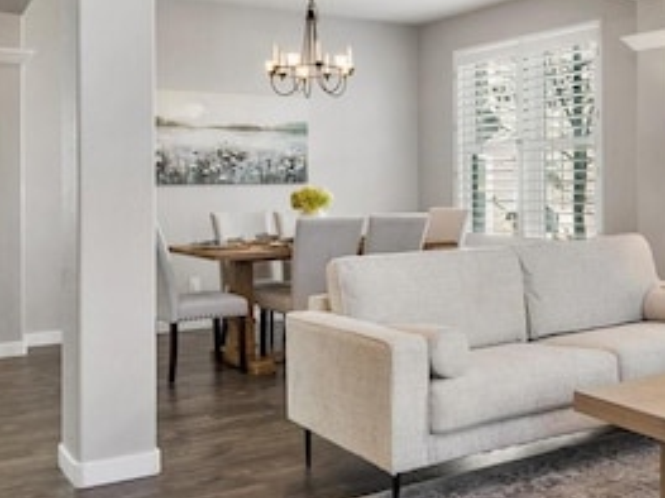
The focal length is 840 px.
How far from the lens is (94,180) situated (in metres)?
3.33

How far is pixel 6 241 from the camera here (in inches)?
239

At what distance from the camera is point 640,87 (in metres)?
5.15

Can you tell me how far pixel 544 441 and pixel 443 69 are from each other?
535 cm

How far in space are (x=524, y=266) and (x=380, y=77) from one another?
187 inches

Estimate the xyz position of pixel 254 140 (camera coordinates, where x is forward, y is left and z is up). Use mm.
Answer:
(7600, 677, 987)

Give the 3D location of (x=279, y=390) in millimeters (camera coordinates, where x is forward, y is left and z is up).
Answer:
(4919, 282, -795)

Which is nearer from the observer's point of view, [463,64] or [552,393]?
[552,393]

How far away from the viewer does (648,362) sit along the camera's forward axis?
3.43 meters

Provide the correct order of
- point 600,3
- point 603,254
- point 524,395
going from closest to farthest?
point 524,395
point 603,254
point 600,3

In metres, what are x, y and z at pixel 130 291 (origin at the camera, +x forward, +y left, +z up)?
(3.41, 0.78, -0.16)

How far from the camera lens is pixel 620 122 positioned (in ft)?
20.7

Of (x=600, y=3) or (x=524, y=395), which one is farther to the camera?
(x=600, y=3)

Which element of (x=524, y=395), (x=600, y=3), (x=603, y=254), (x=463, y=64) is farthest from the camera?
(x=463, y=64)

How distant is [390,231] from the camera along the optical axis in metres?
5.45

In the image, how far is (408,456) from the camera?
2888 millimetres

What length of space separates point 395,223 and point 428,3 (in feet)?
9.18

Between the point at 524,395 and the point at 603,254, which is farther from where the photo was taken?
the point at 603,254

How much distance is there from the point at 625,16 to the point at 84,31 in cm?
439

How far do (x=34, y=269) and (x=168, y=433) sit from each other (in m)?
2.93

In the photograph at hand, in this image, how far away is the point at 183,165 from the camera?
23.9 feet

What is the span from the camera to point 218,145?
7.43 m

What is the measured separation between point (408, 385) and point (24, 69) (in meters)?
4.63
